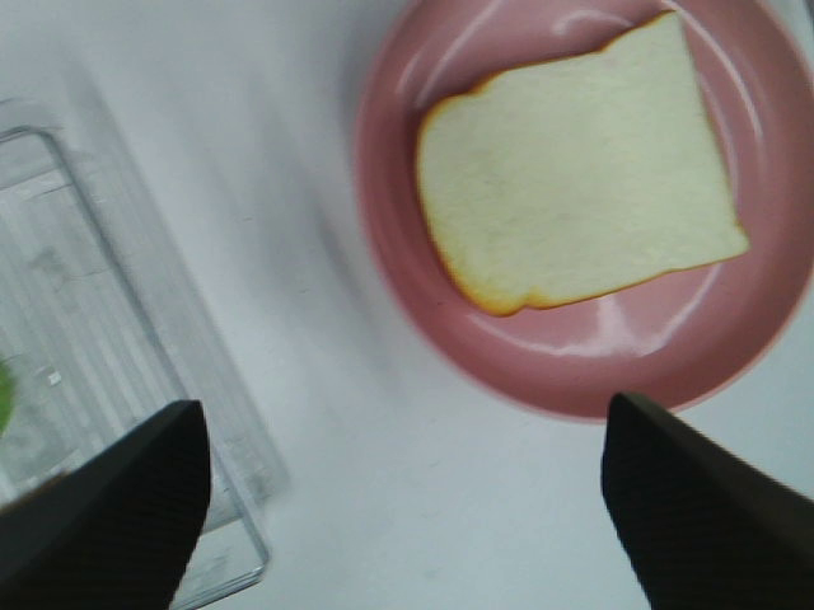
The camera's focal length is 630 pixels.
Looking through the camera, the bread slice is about 26 centimetres away.
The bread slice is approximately 12 centimetres in width.
